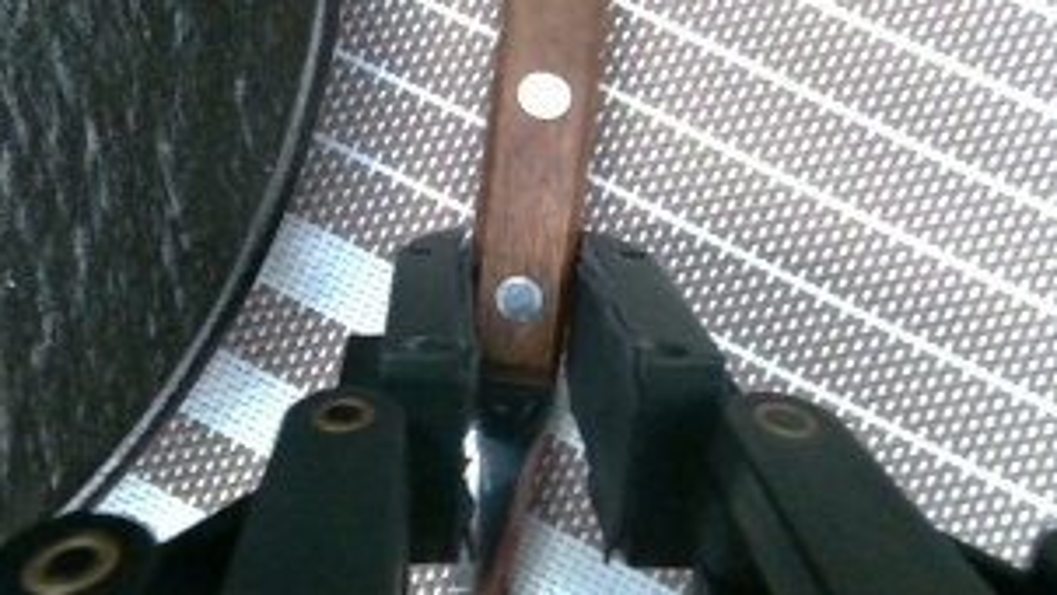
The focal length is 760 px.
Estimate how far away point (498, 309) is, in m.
0.09
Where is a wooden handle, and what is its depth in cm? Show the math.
Pixel: (540, 138)
Opposite edges: (496, 90), (596, 103)
Span in pixels = √((596 - 496)² + (103 - 90)²) = 101 px
True span ≈ 1.2 cm
Depth = focal length · true span / span in pixels = 760 · 1.2 / 101 = 9.0 cm
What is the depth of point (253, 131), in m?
0.09
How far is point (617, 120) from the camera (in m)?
0.12
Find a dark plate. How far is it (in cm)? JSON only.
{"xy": [19, 15], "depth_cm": 10.7}
